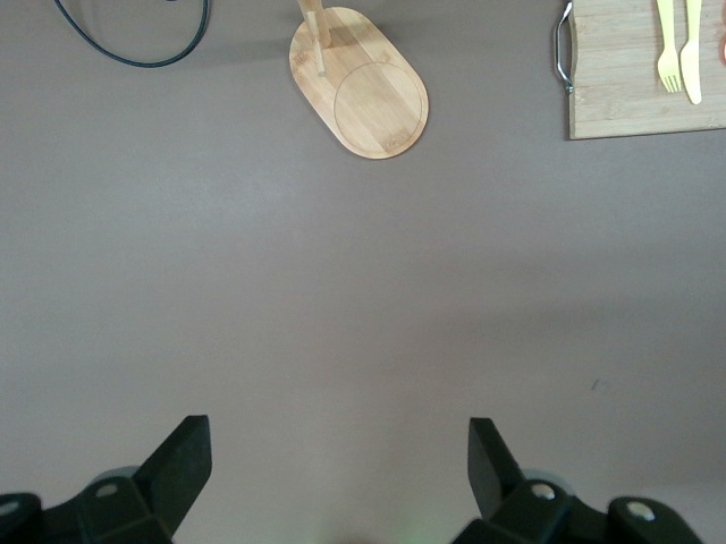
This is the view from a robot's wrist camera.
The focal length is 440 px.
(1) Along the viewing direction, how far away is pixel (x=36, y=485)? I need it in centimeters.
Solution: 69.5
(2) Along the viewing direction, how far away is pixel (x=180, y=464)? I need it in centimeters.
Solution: 12.8
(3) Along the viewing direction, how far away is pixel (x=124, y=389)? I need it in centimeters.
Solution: 67.1
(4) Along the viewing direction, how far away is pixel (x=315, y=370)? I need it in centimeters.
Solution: 66.1
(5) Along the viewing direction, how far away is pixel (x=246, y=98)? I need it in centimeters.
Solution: 61.0
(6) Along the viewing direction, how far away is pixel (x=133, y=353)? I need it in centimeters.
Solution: 66.3
